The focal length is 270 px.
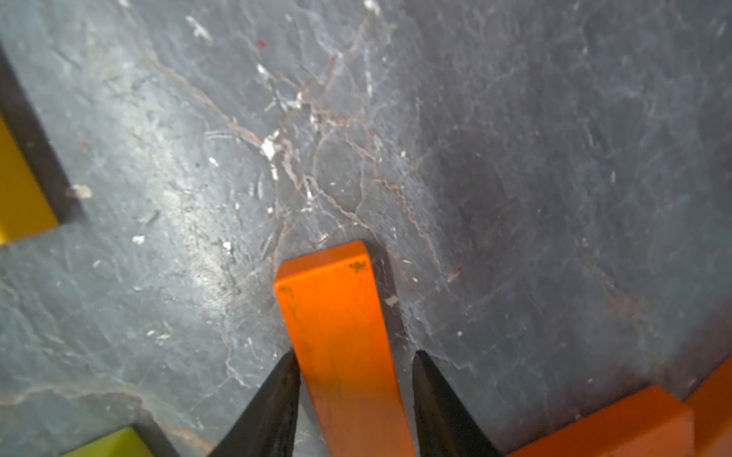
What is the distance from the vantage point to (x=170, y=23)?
0.07 m

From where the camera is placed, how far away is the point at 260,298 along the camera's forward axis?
0.09m

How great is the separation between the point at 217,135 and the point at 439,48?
0.238 ft

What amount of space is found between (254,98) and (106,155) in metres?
0.04

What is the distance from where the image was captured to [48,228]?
72 mm

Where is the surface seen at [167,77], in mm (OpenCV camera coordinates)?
(-56, -40, 72)

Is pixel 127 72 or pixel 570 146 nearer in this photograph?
pixel 127 72

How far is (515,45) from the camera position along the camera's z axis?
3.41 inches

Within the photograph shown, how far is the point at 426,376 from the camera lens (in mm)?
82

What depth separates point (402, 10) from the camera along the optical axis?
78mm

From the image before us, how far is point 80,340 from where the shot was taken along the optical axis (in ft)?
0.28

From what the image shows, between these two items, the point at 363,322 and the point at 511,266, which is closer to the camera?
the point at 363,322

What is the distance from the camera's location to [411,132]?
0.287 feet

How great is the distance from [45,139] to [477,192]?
13.2cm

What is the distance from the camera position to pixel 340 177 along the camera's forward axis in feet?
0.28

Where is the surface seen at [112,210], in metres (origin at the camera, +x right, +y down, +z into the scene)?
(-0.076, -0.005, 0.077)

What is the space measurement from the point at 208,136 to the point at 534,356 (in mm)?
149

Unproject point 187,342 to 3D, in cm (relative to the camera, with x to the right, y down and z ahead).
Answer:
(-6.2, 3.7, 9.1)

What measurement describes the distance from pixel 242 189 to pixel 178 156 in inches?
0.77

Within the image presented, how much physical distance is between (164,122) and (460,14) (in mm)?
93
